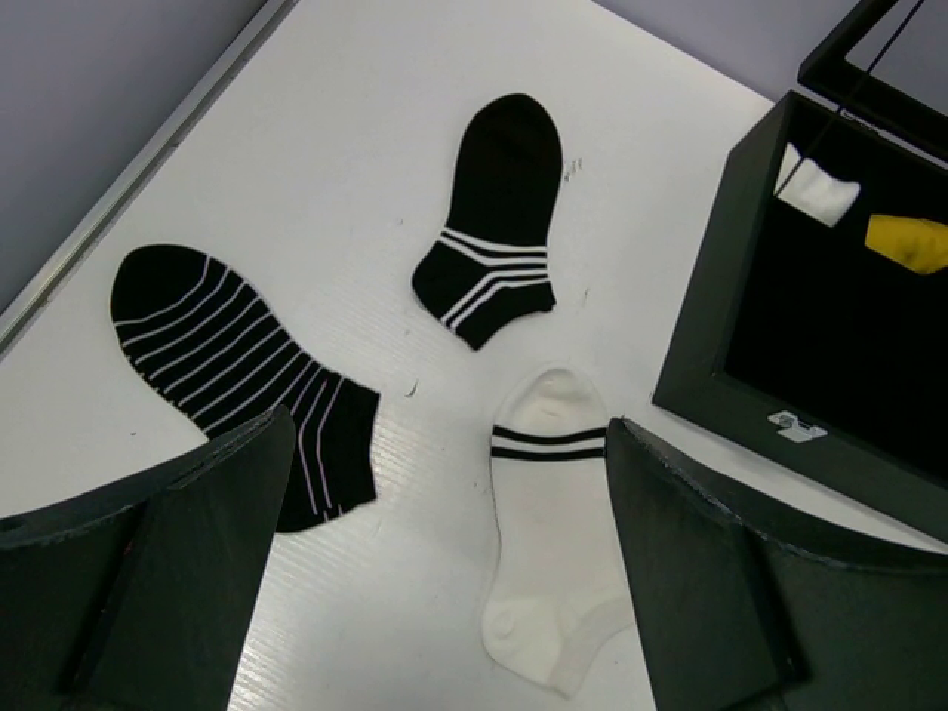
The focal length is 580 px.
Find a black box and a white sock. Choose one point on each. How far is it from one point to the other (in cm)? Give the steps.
Black box: pixel (808, 354), depth ≈ 40.4 cm
White sock: pixel (821, 196), depth ≈ 43.7 cm
Difference in the image plane ≈ 12.5 cm
Depth difference = 43.7 − 40.4 = 3.3 cm
Straight-line distance = √(difference in the image plane² + depth difference²) = √(12.5² + 3.3²) = 12.9 cm
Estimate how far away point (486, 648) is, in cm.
33.9
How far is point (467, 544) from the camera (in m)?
0.356
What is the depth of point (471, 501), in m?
0.364
